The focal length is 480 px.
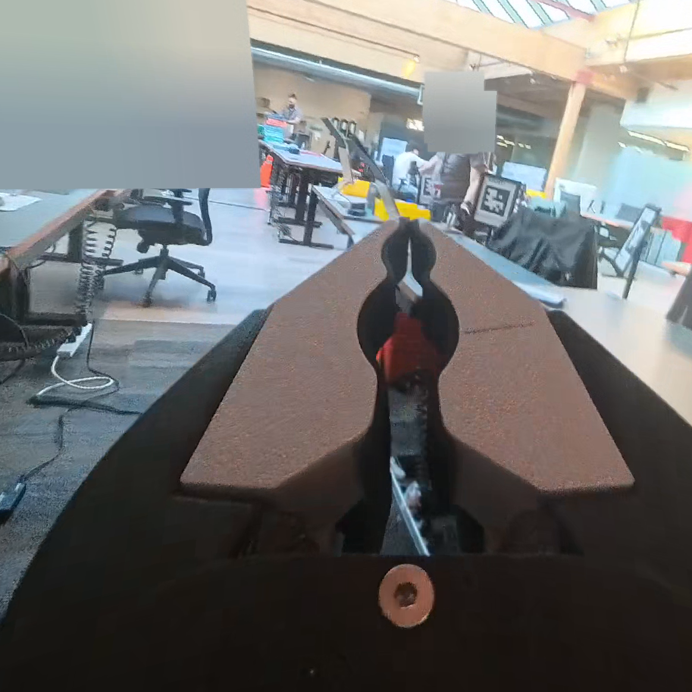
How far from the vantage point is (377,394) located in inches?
3.16

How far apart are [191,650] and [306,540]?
0.053 ft

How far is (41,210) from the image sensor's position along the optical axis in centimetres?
155.8

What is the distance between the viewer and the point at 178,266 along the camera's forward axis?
3.13m

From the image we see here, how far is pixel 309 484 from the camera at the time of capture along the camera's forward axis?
72mm

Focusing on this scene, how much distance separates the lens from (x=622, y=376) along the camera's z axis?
7.8 centimetres

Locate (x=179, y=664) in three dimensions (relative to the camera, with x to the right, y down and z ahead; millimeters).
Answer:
(-15, 29, 54)

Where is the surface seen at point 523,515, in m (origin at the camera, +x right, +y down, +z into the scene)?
(0.024, 0.022, 0.065)

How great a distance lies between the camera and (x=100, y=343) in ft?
8.15

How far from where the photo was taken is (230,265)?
396.6cm

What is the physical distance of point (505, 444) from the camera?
0.07 m

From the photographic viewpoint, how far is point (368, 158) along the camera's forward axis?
1891 mm

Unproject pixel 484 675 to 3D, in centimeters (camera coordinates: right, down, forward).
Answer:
(1.4, 3.0, 4.9)
